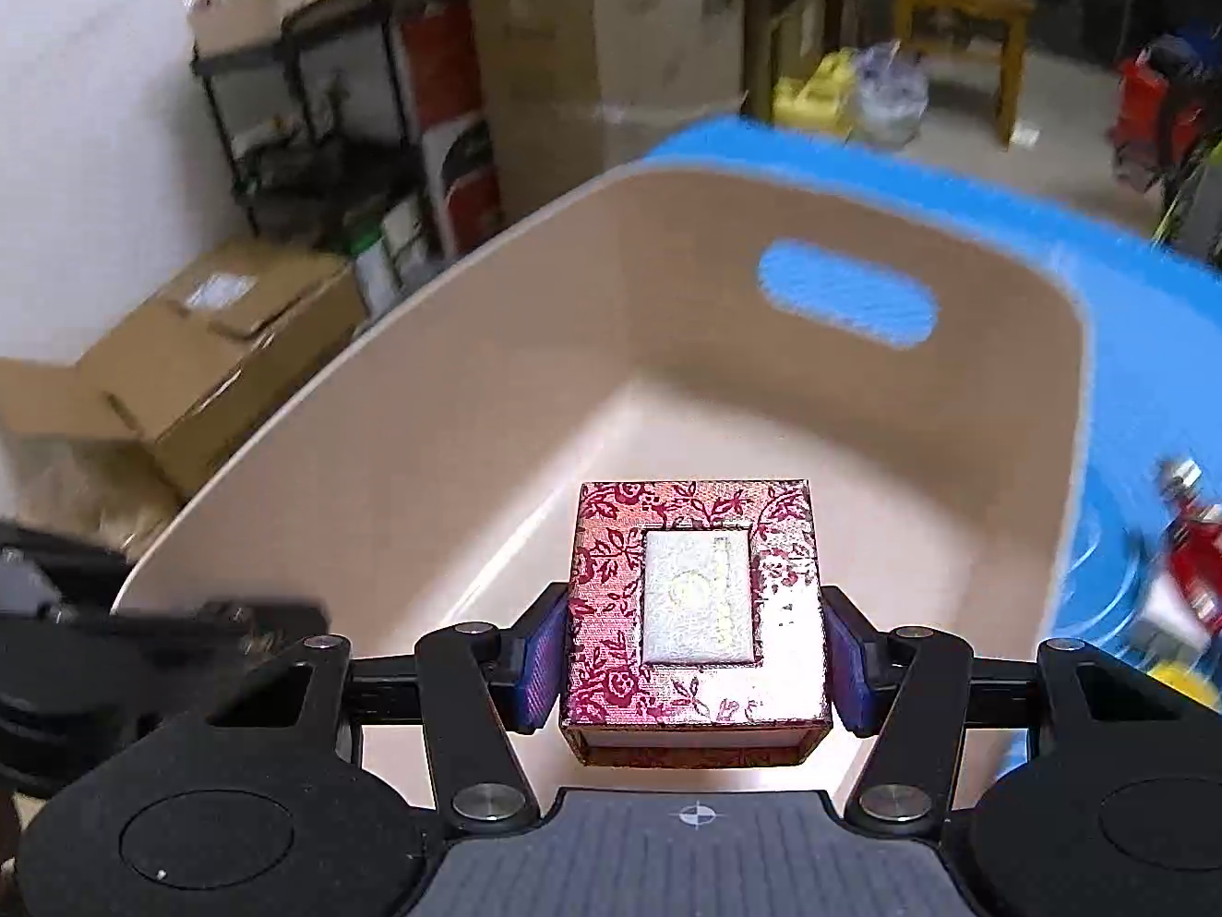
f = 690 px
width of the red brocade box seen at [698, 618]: 4.5 centimeters
